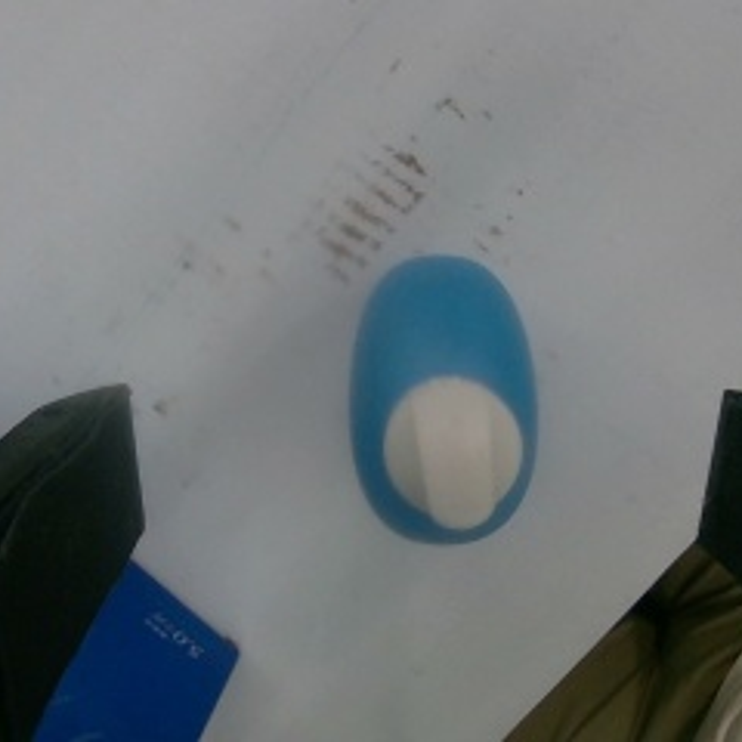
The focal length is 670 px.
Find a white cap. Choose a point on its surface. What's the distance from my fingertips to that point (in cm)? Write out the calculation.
Where the fingertips would meet: pixel (410, 416), depth ≈ 11.4 cm
White cap: pixel (456, 434), depth ≈ 15.5 cm
Forward = object depth - fingertip depth = 15.5 - 11.4 = 4.1 cm
Right of the fingertips ≈ 1.4 cm
Down from the fingertips ≈ 0.7 cm
Straight-line distance = sqrt(forward^2 + right^2 + down^2) = sqrt(4.1^2 + 1.4^2 + 0.7^2) = 4.4 cm
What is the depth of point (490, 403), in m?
0.16
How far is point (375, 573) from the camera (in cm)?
35.8
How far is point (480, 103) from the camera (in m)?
0.33
